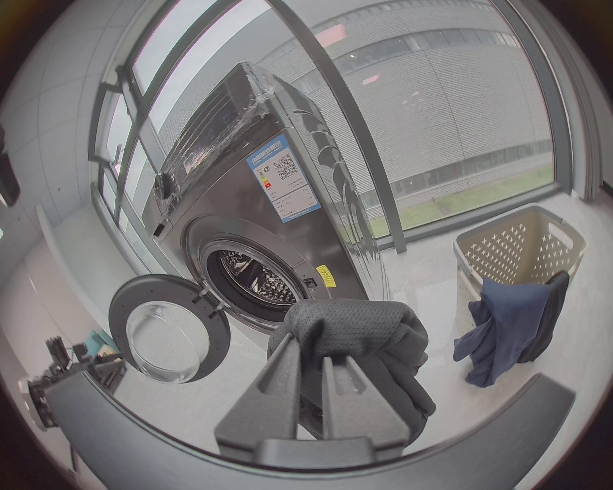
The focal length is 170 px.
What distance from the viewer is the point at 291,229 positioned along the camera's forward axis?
0.849ft

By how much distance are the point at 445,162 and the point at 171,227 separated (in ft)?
4.12

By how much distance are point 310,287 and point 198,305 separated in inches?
15.84

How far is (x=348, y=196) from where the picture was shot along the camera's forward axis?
36.0 centimetres

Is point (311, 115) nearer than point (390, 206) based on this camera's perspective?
Yes

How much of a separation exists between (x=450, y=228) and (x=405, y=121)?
2.175 feet

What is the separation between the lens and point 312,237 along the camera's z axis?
0.26 metres

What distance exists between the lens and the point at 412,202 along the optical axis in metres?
0.88

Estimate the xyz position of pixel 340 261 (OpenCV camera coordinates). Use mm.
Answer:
(55, 28, 266)

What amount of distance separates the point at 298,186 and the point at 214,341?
60.5cm

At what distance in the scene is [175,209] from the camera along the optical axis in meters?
0.32

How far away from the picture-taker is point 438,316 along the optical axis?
1.670 ft

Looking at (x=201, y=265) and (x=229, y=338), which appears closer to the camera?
(x=201, y=265)

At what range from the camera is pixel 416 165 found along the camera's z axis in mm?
768

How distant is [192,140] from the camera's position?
0.688ft

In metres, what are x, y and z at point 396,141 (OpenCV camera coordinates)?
(0.481, -0.553, 0.735)

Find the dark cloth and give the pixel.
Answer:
(364, 332)

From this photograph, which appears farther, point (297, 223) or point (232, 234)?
point (232, 234)
